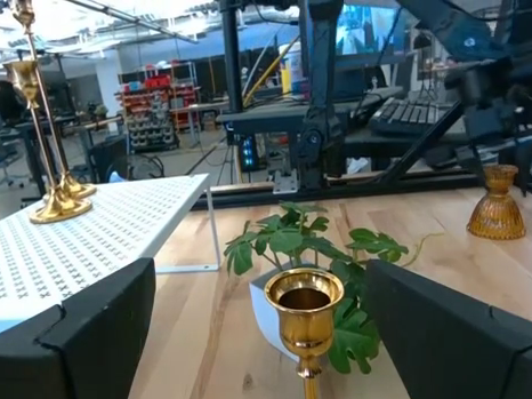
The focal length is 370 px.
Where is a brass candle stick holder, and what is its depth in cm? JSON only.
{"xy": [305, 290], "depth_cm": 15.9}
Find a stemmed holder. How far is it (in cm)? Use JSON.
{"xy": [494, 223], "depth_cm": 52.7}
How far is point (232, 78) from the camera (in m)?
1.152
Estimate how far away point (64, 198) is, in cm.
43.6
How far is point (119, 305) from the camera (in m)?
0.079
